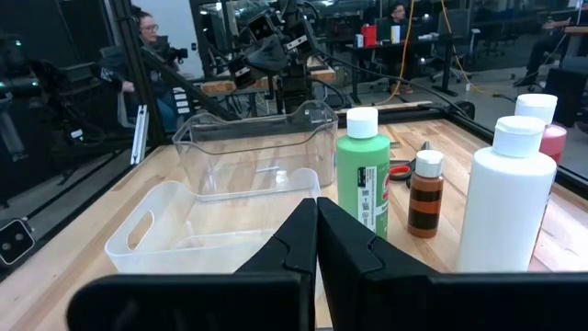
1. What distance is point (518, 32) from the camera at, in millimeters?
approximately 4388 mm
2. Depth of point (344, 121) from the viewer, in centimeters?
approximately 75.8 cm
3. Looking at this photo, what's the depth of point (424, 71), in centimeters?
approximately 468.6 cm
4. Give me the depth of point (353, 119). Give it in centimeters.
approximately 25.5 cm
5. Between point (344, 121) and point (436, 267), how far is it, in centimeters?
approximately 50.1 cm
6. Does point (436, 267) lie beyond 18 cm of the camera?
yes
